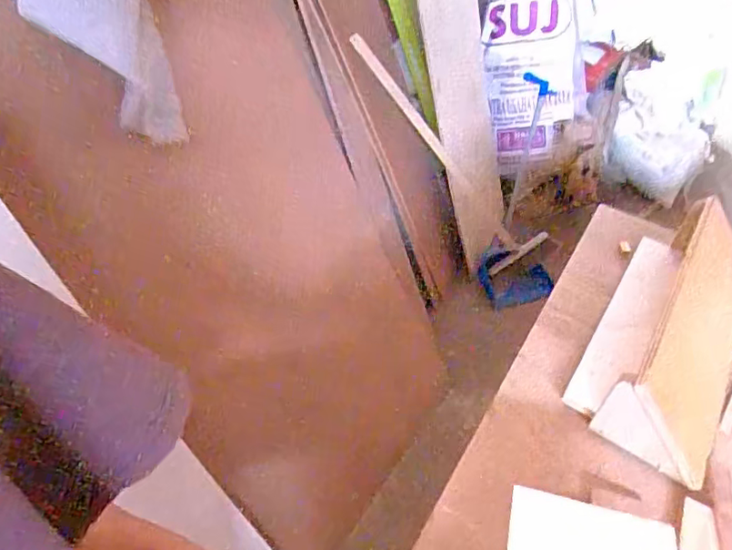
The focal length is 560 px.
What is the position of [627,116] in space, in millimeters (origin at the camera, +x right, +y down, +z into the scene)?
(1008, -606, 2049)

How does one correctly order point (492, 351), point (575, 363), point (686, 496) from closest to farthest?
1. point (686, 496)
2. point (575, 363)
3. point (492, 351)

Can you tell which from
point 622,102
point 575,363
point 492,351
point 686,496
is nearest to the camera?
point 686,496

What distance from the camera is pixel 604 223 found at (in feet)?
3.386

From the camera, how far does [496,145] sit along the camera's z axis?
6.830ft

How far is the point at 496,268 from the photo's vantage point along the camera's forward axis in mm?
1885

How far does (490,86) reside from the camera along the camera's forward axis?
6.524 ft

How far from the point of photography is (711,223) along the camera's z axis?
866mm

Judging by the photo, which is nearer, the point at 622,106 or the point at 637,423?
the point at 637,423

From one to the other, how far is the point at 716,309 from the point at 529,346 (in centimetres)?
29.1

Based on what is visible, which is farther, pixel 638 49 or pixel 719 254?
pixel 638 49

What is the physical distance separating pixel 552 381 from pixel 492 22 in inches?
56.16

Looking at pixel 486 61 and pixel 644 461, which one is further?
pixel 486 61

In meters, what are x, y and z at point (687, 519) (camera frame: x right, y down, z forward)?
(0.405, 0.306, 0.666)

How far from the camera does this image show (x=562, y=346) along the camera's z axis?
0.864 m

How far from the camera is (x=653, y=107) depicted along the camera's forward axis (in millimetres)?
2032

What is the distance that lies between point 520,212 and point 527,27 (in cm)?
62.2

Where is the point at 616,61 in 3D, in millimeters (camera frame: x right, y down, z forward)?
(977, -823, 2075)

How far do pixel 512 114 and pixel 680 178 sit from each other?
0.759 metres

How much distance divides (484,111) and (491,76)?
0.163m

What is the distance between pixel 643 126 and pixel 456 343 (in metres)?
1.120

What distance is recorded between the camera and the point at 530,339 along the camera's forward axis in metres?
0.899

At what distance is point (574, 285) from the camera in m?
0.929
